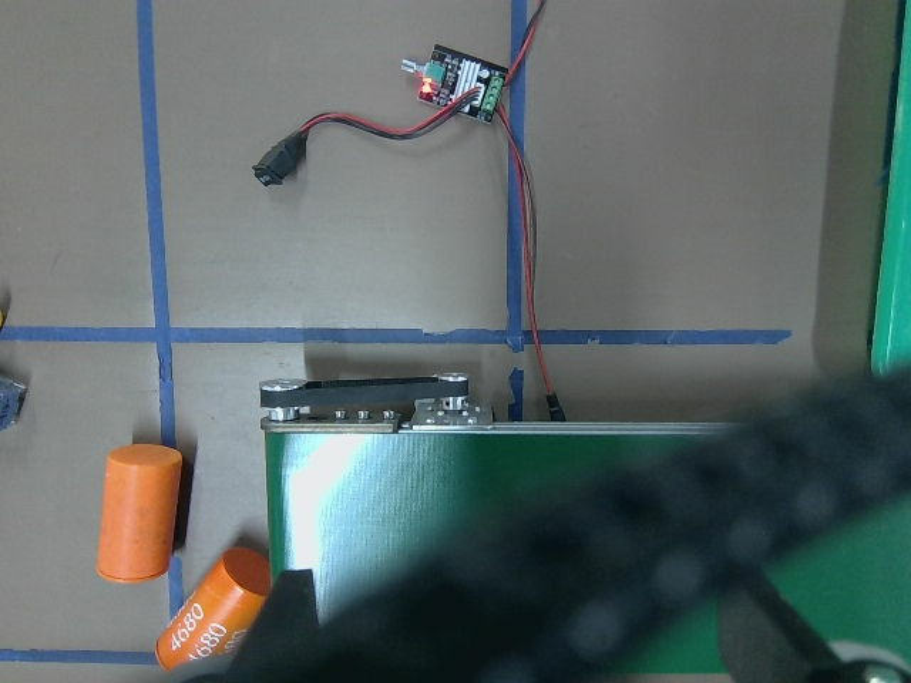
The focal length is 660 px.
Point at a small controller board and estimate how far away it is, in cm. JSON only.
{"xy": [450, 74], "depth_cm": 42.1}
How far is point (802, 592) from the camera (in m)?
0.39
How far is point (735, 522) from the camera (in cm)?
14.0
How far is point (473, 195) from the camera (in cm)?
43.8
